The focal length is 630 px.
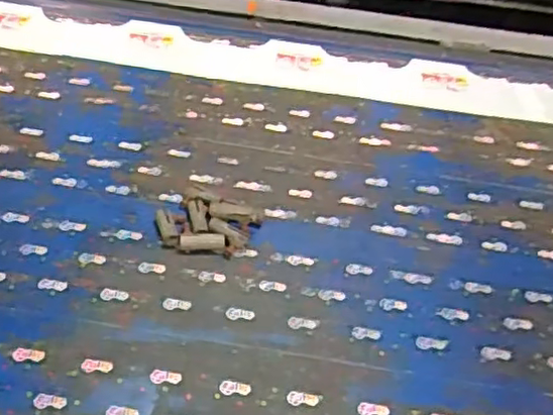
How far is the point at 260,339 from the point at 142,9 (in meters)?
0.842

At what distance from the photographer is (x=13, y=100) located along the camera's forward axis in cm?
98.5

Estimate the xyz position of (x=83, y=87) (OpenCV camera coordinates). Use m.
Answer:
(-0.330, -0.207, 1.045)

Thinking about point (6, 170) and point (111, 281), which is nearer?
point (111, 281)

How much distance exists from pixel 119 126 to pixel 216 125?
157 millimetres

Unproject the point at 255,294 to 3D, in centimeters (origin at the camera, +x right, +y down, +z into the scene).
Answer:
(-2.7, 10.8, 78.6)

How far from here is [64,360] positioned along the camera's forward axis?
65.5 cm

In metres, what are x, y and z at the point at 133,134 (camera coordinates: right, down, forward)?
(-0.224, -0.115, 0.970)

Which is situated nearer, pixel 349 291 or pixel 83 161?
pixel 349 291

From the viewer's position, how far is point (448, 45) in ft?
4.559

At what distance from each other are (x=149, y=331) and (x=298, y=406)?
183mm

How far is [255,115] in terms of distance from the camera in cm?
106.5

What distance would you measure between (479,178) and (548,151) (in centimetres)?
15.6

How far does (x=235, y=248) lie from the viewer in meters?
0.827

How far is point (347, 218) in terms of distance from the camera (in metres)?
0.916

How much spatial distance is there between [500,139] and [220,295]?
608 mm

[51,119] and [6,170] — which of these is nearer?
[6,170]

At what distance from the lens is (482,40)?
1.417m

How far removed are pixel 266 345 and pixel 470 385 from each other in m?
0.230

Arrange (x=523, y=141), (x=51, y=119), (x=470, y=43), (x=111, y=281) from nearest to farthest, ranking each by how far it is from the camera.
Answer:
(x=111, y=281) → (x=51, y=119) → (x=523, y=141) → (x=470, y=43)

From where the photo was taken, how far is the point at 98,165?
90.8 cm

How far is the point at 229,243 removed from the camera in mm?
826

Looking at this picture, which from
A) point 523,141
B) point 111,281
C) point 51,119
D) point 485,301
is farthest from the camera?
point 523,141
